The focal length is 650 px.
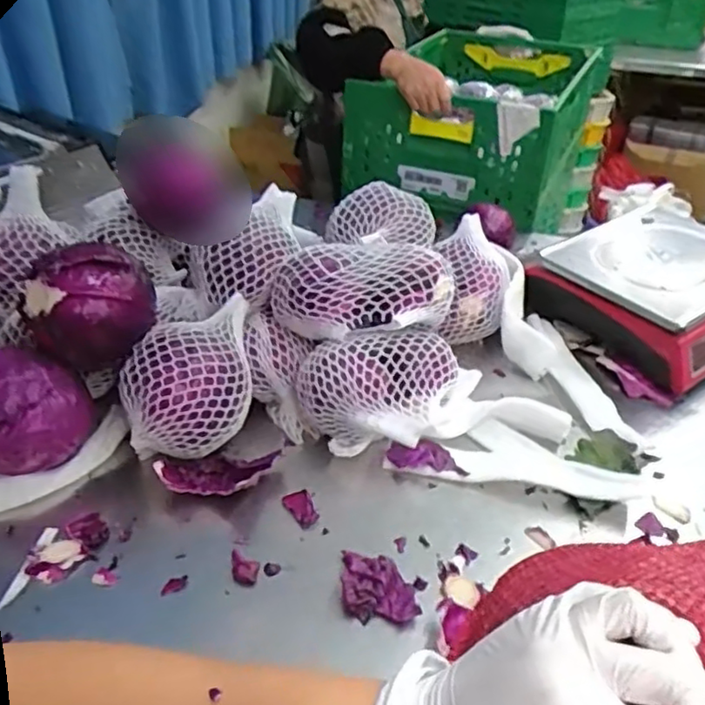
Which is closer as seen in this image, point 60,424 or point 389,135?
point 60,424

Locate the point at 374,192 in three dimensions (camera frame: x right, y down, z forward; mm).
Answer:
(31, -221, 900)

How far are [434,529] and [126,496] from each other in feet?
1.059

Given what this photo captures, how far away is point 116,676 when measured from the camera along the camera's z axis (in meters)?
0.322

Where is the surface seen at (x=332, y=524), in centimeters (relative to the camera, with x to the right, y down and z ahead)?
(-2.1, 17.4, 65.7)

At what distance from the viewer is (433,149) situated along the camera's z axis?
4.818ft

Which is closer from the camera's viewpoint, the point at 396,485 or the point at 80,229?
the point at 396,485

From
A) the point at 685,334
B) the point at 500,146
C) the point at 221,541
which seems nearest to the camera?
the point at 221,541

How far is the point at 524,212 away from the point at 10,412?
3.602ft

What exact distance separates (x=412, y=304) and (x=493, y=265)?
0.215m

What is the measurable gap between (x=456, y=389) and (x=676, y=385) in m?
0.278

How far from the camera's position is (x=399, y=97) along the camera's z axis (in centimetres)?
150.0

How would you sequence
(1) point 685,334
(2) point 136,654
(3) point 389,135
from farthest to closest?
1. (3) point 389,135
2. (1) point 685,334
3. (2) point 136,654

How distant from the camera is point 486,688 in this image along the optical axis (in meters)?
0.259

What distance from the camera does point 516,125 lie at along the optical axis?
1.307 m

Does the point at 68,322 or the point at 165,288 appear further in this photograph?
the point at 165,288

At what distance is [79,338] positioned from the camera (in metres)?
0.646

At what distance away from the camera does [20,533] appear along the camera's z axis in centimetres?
63.6

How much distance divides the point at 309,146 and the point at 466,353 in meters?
1.730

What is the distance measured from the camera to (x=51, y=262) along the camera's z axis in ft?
2.151

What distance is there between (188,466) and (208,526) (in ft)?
0.260

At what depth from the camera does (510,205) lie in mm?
1418

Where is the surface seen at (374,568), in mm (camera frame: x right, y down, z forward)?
(20, 196, 591)
